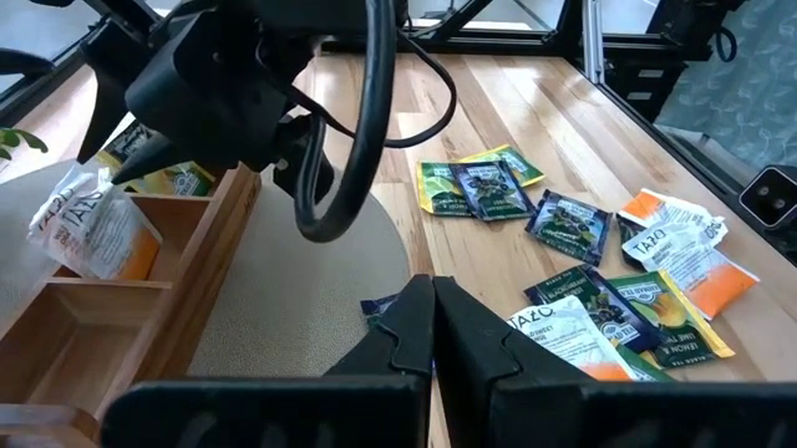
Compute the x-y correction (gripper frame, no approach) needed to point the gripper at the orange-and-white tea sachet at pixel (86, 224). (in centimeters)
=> left 19.2 centimeters and down 2.1 centimeters
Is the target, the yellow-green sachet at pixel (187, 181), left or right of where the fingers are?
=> left
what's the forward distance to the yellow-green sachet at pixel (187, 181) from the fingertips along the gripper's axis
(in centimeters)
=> 22.4 centimeters
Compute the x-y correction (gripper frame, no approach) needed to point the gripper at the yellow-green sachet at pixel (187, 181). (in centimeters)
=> left 18.6 centimeters and down 2.0 centimeters
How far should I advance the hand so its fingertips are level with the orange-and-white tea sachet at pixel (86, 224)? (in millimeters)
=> 119 millimeters
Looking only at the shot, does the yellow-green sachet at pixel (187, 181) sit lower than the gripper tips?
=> no
